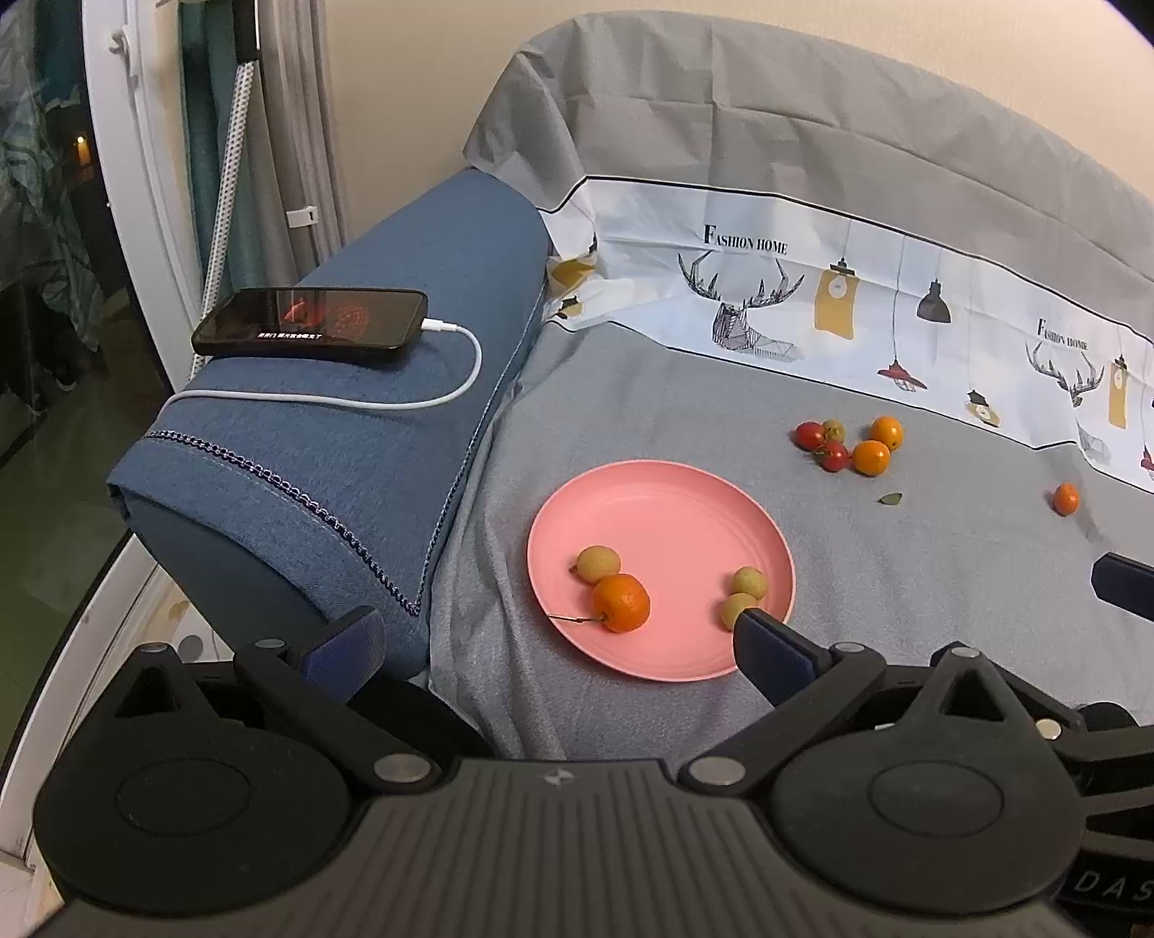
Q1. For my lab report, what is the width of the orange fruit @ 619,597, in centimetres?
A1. About 3.3 centimetres, judging by the image.

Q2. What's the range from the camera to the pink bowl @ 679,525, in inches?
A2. The depth is 16.5 inches.

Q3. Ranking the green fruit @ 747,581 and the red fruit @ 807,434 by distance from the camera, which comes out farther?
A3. The red fruit is farther.

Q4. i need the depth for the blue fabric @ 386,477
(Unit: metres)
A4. Approximately 0.294 metres.

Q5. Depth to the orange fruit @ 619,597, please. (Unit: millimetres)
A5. Roughly 338 millimetres from the viewpoint.

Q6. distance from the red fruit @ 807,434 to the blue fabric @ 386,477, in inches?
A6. ~16.2 inches

